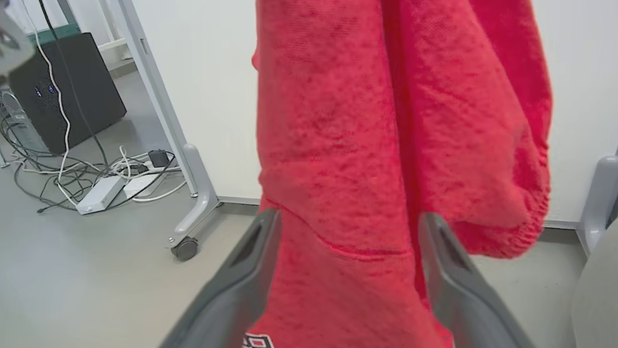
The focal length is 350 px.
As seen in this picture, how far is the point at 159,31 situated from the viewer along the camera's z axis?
2.690ft

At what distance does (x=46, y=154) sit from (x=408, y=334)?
202.0 centimetres

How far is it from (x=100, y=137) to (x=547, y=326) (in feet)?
6.618

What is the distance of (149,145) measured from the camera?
1.678 metres

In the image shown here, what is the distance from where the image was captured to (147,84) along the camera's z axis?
907 millimetres

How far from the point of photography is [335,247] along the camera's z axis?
12.1 cm

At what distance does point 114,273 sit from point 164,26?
2.048 ft

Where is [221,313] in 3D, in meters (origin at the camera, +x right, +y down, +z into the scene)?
(-0.018, 0.029, 0.072)

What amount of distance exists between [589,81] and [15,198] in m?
1.880

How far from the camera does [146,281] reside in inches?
35.41

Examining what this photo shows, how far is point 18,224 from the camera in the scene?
127.7 cm

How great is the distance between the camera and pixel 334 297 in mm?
133

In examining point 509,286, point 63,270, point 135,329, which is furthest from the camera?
point 63,270

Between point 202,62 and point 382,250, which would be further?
point 202,62

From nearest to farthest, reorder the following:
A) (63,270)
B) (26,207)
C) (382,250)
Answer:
(382,250)
(63,270)
(26,207)

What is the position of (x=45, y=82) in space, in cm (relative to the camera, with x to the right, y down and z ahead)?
(-113.1, -39.3, 164.8)

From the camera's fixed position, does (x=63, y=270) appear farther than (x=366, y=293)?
Yes

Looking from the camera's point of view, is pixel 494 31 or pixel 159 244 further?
pixel 159 244

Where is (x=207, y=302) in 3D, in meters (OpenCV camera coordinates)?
(-0.021, 0.027, 0.074)

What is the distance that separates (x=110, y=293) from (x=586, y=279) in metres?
0.997

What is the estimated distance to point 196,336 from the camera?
67mm

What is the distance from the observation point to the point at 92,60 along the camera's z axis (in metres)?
1.885

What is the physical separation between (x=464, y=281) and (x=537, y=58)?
0.096 metres
